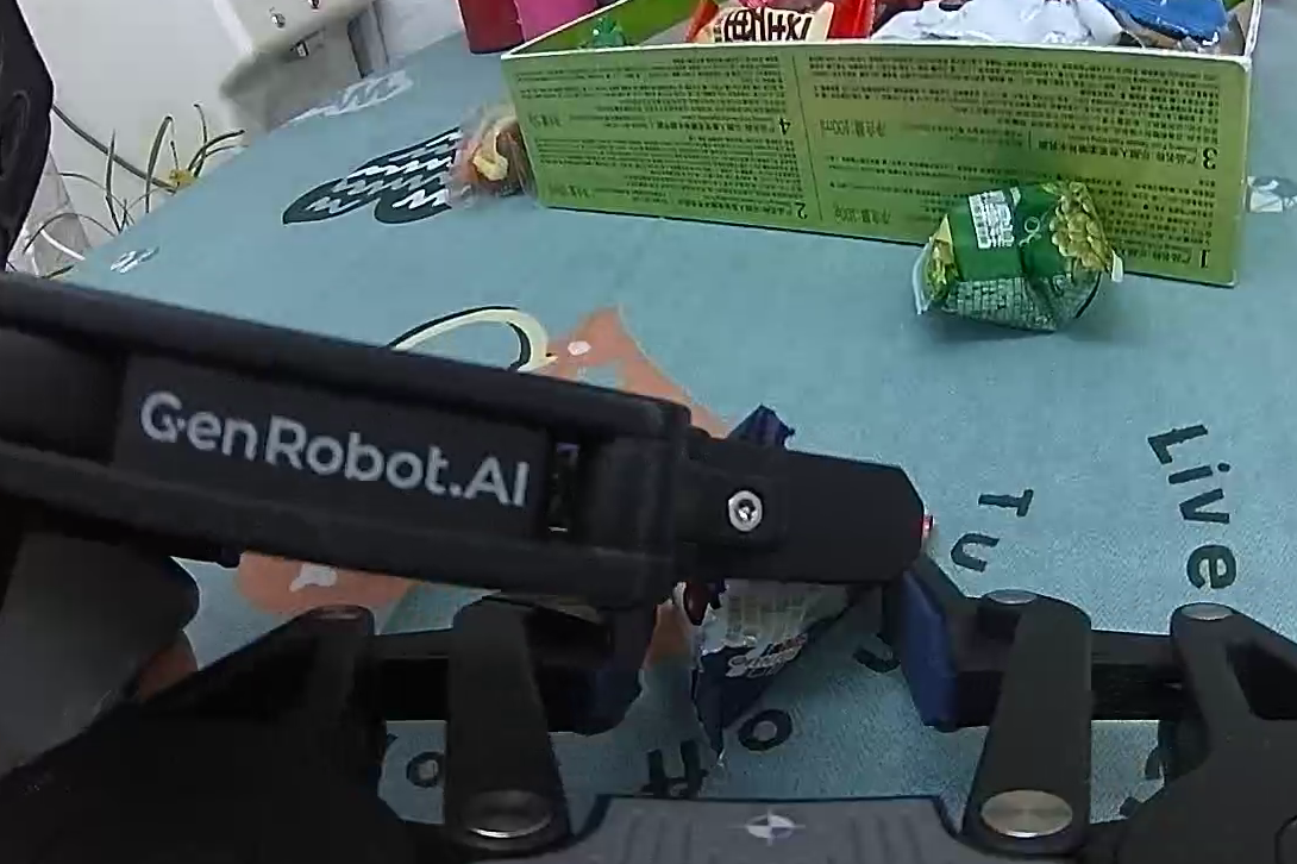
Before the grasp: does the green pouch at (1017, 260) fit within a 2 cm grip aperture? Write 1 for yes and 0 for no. 0
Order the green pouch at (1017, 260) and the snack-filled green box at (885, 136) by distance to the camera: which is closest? The green pouch.
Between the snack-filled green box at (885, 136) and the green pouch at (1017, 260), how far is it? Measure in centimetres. 6.6 cm.
